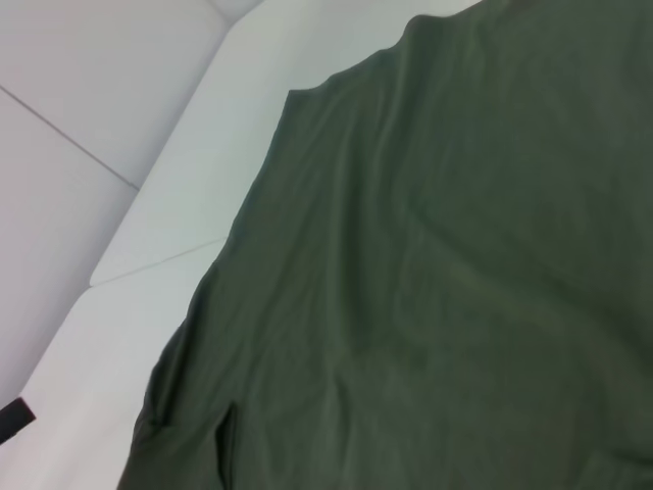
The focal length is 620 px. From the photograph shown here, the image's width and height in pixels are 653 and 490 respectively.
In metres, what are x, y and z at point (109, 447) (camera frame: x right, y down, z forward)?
(-0.199, 0.179, 0.559)

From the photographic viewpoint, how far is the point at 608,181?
33.2 cm

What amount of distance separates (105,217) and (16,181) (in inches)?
5.36

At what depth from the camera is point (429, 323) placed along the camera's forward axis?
0.364 meters

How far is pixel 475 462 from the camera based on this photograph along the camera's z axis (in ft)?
0.954

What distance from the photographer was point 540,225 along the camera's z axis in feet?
1.139

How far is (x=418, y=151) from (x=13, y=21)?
0.747m

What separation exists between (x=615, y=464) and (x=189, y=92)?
3.320 ft

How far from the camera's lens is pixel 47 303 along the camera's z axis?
913 millimetres

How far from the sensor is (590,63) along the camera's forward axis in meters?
0.399

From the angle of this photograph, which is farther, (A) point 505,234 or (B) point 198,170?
(B) point 198,170

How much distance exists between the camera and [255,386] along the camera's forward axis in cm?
45.0

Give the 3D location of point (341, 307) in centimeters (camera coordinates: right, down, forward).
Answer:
(0.6, 4.2, 43.0)

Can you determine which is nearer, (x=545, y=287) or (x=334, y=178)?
(x=545, y=287)

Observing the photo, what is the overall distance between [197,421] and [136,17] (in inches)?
32.17

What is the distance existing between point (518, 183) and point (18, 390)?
776mm

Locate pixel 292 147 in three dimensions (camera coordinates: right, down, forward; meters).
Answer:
(-0.043, -0.106, 0.655)

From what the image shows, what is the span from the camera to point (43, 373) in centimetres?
81.6

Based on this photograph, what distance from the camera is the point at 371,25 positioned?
700 mm

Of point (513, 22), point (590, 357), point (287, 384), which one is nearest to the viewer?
point (590, 357)

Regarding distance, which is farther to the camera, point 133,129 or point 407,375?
point 133,129

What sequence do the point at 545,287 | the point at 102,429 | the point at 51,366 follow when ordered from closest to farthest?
the point at 545,287
the point at 102,429
the point at 51,366

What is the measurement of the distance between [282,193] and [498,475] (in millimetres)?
384
